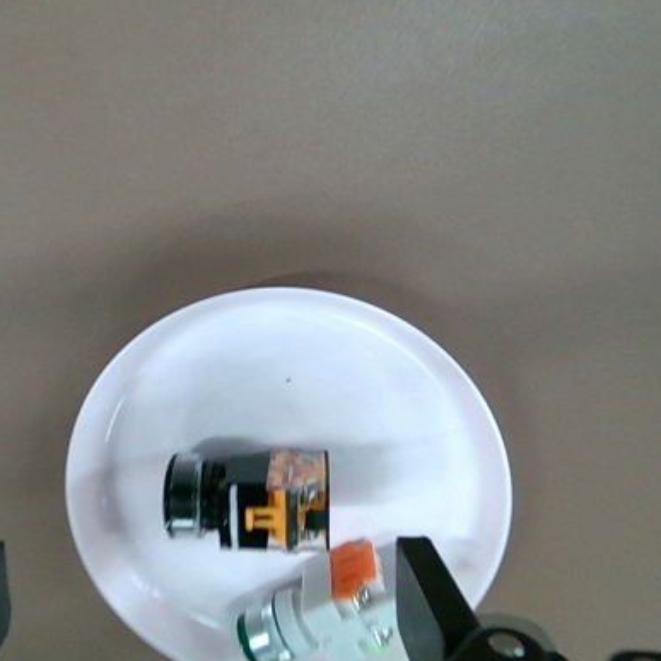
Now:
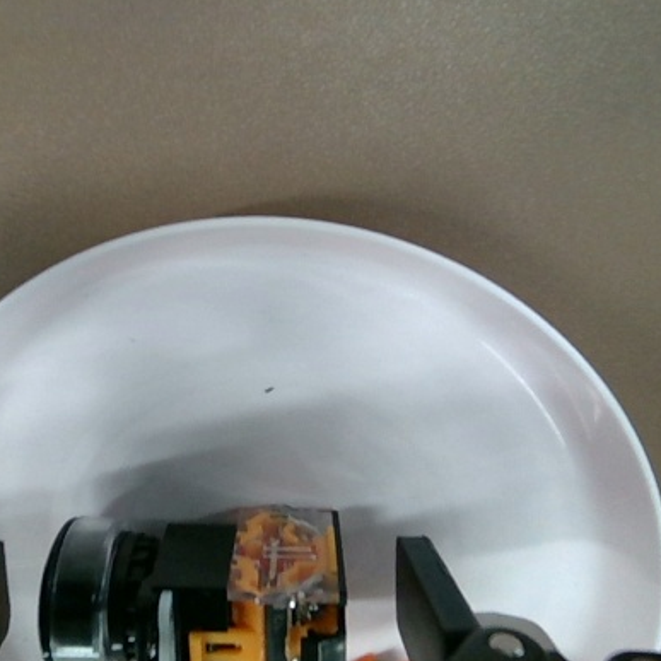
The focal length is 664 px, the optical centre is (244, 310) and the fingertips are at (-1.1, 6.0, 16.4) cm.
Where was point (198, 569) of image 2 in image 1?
[250, 476]
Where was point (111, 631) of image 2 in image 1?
[202, 512]
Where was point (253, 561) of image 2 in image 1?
[279, 473]
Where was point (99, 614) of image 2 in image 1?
[196, 502]
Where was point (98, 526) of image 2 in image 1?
[191, 458]
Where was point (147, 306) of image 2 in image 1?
[219, 333]
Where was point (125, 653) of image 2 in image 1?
[209, 524]
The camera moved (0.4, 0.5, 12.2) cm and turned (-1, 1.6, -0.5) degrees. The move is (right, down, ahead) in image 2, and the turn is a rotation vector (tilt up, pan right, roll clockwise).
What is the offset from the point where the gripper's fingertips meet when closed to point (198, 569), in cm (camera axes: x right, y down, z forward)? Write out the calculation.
Same point in image 1: (250, 476)
Lens distortion: small
With the camera's turn undone = (250, 476) rotated by (1, -1.6, 0.5) degrees = (230, 464)
Parallax in y = 464 − 569 = -105 px
Pixels from centre = 464 − 310 = 154 px
Depth = (focal length × move down − pixels from centre × move ahead) ÷ parallax = (664 × 0.5 − 154 × 12.2) ÷ (-105) = (332 − 1878.8) ÷ (-105) = -1546.8 ÷ (-105) = 14.7 cm
Right of the camera = (x − centre x) × depth ÷ focal length = (198 − 244) × 14.7 ÷ 664 = -1.0 cm
Down from the camera = (y − centre y) × depth ÷ focal length = (569 − 310) × 14.7 ÷ 664 = 5.7 cm
From the fingertips = (right, down, depth) − fingertips = (-1.0, 5.7, 14.7) − (-1.1, 6.0, 16.4) = (0.1, -0.3, -1.7) cm
Would closing now pinch that exact spot? yes
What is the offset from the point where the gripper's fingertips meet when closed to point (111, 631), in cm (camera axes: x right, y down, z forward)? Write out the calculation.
Same point in image 1: (202, 512)
Lens distortion: small
With the camera's turn undone = (202, 512) rotated by (1, -1.6, 0.5) degrees = (182, 499)
Parallax in y = 499 − 631 = -132 px
Pixels from centre = 499 − 310 = 189 px
Depth = (focal length × move down − pixels from centre × move ahead) ÷ parallax = (664 × 0.5 − 189 × 12.2) ÷ (-132) = (332 − 2305.8) ÷ (-132) = -1973.8 ÷ (-132) = 15.0 cm
Right of the camera = (x − centre x) × depth ÷ focal length = (111 − 244) × 15.0 ÷ 664 = -3.0 cm
Down from the camera = (y − centre y) × depth ÷ focal length = (631 − 310) × 15.0 ÷ 664 = 7.3 cm
From the fingertips = (right, down, depth) − fingertips = (-3.0, 7.3, 15.0) − (-1.1, 6.0, 16.4) = (-1.9, 1.3, -1.4) cm
Would closing now pinch that exact spot? maybe
